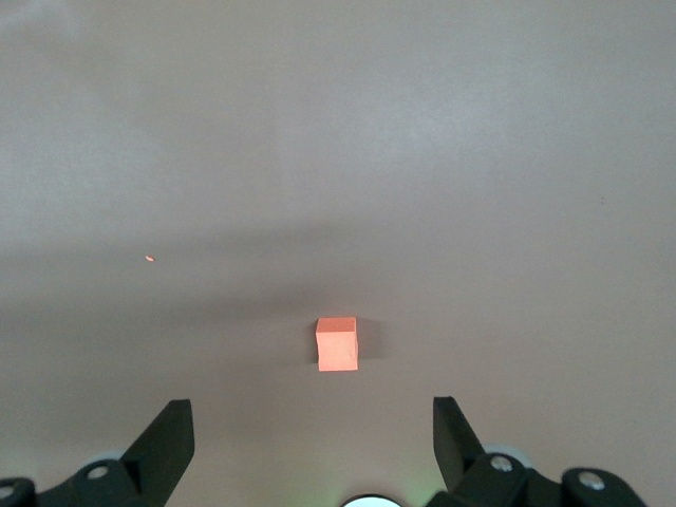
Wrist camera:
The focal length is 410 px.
<question>The surface at <261, 129>: less than 30 inches from camera? Answer yes or no.</question>
<answer>Yes.</answer>
<question>Along the viewing direction, how far away is the orange block at <338, 344>, in inches?</question>
<answer>23.8 inches.</answer>
<question>How far does the camera sit from the surface at <289, 405>, in inches?</question>
<answer>27.7 inches.</answer>
<question>Say the depth of the surface at <241, 381>. Report lengths in inches.</question>
<answer>27.5 inches.</answer>
